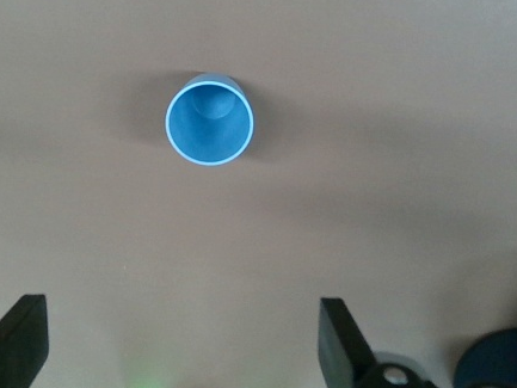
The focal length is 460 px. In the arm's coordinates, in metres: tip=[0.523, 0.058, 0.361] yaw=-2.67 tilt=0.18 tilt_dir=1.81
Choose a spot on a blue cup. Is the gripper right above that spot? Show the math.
Blue cup: pixel (208, 121)
Going straight down, the gripper lands at: (218, 100)
Gap right in the picture ≈ -0.011 m
Gap up in the picture ≈ -0.022 m
Picture right, in the arm's axes = (cos(yaw), sin(yaw)) = (cos(-2.67), sin(-2.67)) = (-0.891, -0.454)
Picture up, in the arm's axes = (-sin(yaw), cos(yaw)) = (0.454, -0.891)
Move = gap right * picture right + gap up * picture up = -0.011 * (-0.891, -0.454) + (-0.022) * (0.454, -0.891) = (0.000, 0.025) m
New position = tip + move = (0.523, 0.058) + (0.000, 0.025) = (0.523, 0.083) m
Distance to move = sqrt(0.000^2 + 0.025^2) = 0.025 m
Lined up (within 0.02 m)? 0.025 >= 0.02, so no
